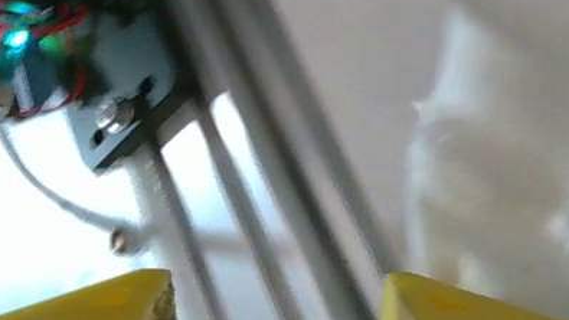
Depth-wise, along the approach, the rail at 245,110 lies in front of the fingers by 0.098 m.
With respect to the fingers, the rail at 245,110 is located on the left.
